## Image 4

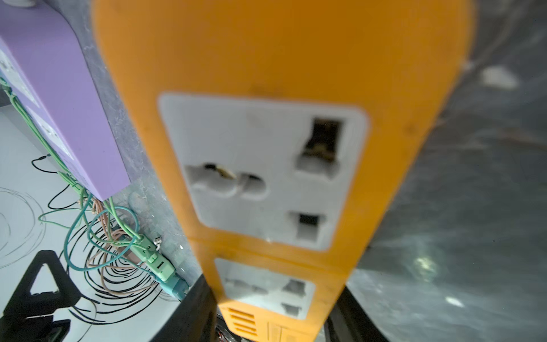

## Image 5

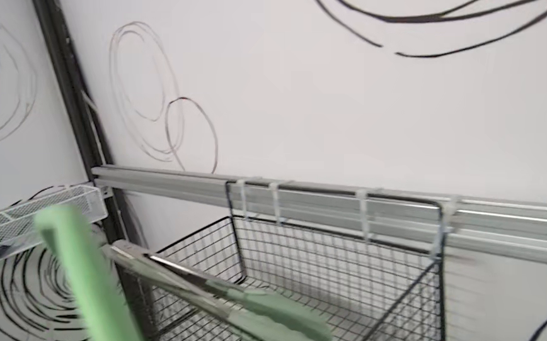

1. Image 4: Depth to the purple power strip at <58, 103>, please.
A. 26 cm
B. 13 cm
B
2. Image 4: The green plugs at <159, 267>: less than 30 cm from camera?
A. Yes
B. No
B
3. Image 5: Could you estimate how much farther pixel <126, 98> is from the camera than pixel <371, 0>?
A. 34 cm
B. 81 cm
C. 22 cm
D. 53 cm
A
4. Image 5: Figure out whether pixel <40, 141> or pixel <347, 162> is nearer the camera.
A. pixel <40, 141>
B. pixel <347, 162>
B
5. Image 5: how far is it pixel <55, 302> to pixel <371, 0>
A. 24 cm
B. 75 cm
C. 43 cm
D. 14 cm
B
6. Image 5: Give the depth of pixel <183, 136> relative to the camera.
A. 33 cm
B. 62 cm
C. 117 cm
B
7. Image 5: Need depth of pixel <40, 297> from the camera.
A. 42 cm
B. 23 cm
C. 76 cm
C
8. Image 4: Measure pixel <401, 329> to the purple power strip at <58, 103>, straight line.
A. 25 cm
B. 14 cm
A
